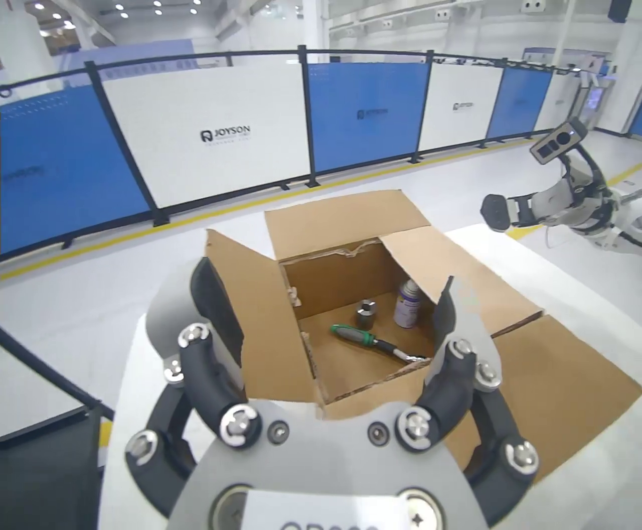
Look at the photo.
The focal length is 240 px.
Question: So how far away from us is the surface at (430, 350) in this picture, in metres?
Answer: About 0.43 m from the camera.

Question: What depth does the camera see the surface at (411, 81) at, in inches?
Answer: Somewhere near 93 in.

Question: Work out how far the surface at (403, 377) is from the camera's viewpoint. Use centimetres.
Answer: Looks like 24 cm.

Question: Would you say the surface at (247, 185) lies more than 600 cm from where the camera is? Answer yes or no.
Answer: no

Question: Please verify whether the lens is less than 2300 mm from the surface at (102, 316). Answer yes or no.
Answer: yes

